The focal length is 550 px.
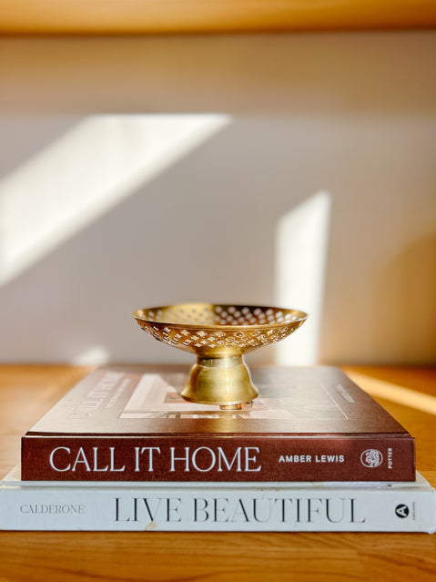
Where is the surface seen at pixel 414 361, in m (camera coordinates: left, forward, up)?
(-0.38, 1.05, -0.13)

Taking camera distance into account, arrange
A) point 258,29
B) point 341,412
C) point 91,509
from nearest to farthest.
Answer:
point 91,509
point 341,412
point 258,29

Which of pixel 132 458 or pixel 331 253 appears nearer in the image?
pixel 132 458

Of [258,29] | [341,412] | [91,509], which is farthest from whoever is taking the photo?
[258,29]

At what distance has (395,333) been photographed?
1046 mm

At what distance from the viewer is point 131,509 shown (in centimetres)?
45

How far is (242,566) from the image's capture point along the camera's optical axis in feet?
1.32

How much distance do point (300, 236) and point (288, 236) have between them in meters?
0.02

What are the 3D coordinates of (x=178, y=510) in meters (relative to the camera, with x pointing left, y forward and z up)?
(0.03, 0.45, -0.18)

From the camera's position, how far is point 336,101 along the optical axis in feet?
3.30

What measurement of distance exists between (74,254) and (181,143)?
0.29 m

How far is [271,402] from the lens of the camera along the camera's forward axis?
1.90 ft

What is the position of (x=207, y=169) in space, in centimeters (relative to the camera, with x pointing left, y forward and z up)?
(2, 103, 23)

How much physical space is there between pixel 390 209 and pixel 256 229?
251mm

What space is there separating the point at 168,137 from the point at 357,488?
2.47ft

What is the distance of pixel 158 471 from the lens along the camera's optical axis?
459 mm

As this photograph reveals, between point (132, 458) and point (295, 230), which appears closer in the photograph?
point (132, 458)

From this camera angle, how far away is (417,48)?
996mm

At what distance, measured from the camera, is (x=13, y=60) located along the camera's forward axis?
3.32 ft

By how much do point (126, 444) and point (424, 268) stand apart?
76 centimetres

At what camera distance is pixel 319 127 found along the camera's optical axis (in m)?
1.01

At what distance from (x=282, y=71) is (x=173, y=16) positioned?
219 mm

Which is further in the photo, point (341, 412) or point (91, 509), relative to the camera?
point (341, 412)
